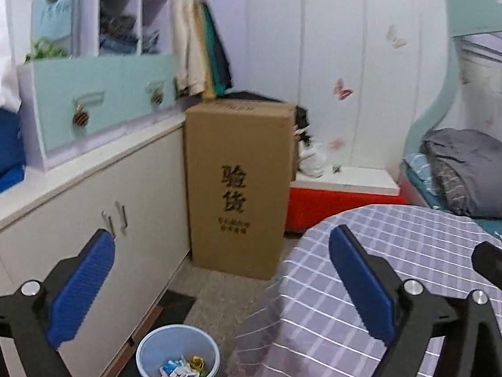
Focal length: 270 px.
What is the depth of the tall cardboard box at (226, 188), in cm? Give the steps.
Actual size ≈ 45.1 cm
Edges: (187, 186), (289, 192)
Apparent size = √((289 - 187)² + (192 - 186)²) = 102 px
Depth = focal length × actual size / apparent size = 270 × 45.1 / 102 = 119.4 cm
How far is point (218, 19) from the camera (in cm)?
154.9
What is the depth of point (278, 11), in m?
1.512
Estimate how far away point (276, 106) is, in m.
1.181
